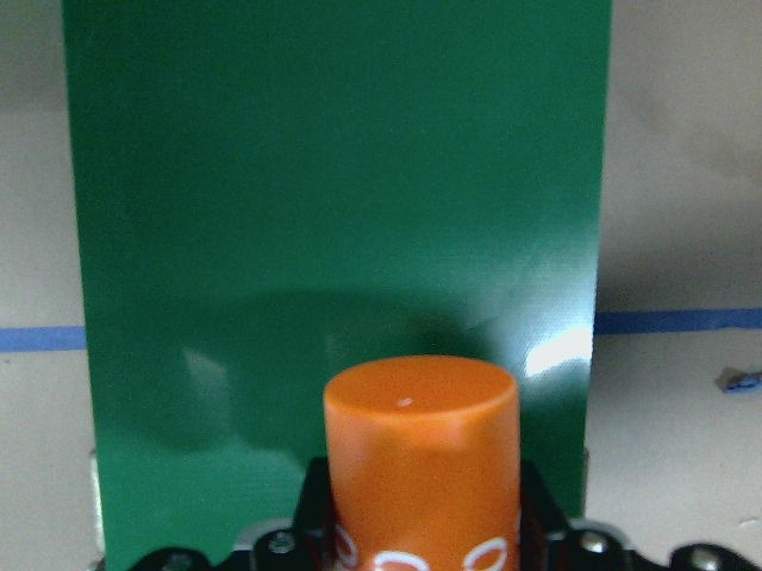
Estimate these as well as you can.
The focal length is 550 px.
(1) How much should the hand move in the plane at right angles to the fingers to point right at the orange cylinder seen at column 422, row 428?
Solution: left: 0.004 metres / up: 0.033 metres
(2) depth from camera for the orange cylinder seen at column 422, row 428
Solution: 0.114 metres
